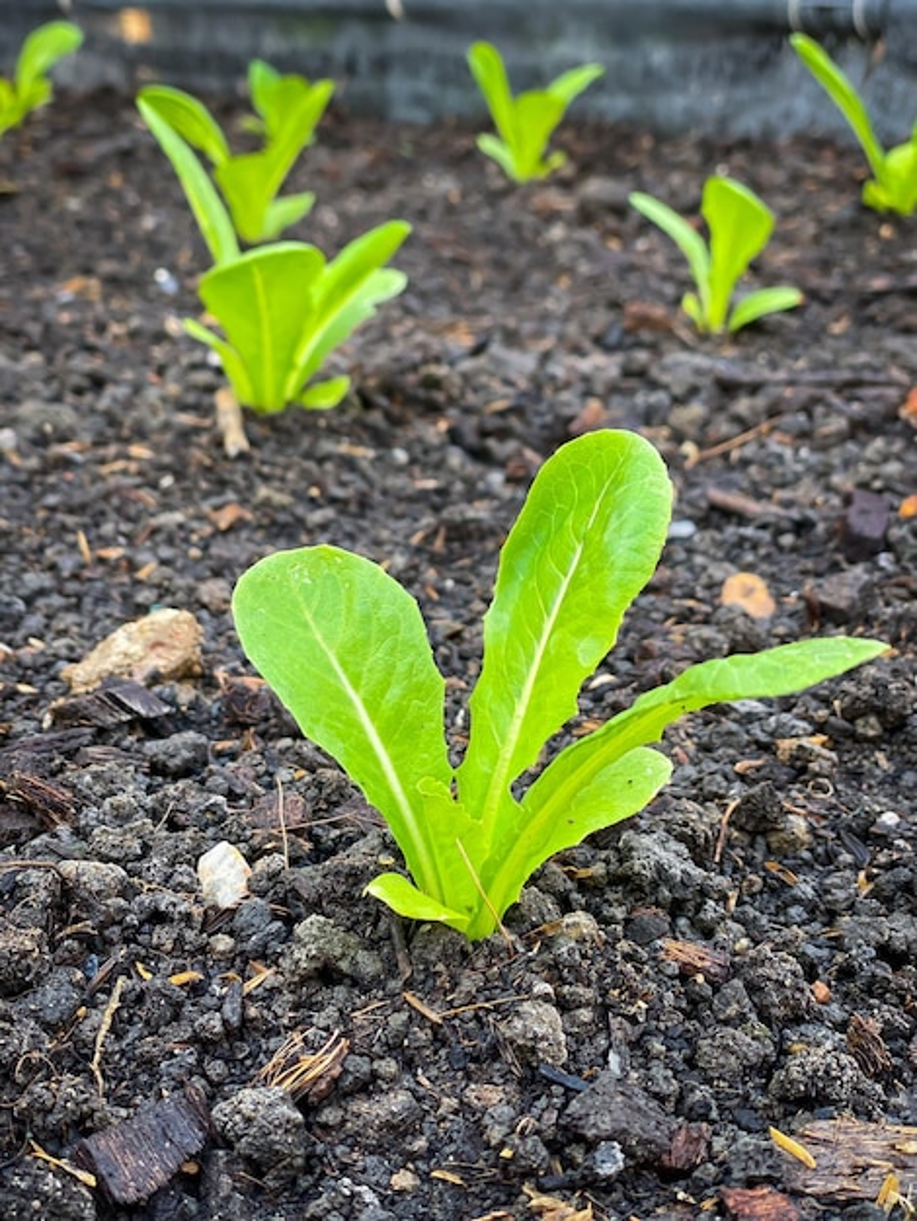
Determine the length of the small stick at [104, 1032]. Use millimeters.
It's about 18 millimeters long.
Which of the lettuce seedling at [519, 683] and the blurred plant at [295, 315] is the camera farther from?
The blurred plant is deeper.
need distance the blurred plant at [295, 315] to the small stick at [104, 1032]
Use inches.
Best guess: 7.8 inches.
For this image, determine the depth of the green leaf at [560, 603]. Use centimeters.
Somewhere near 30.8 centimeters.
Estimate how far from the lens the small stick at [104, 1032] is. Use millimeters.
Maybe 304 millimeters.
